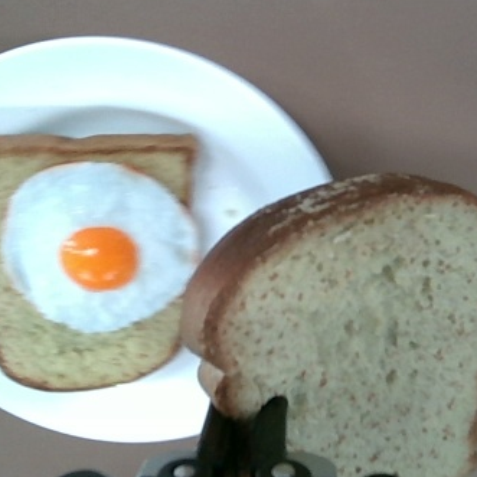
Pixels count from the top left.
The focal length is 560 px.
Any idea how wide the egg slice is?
89 mm
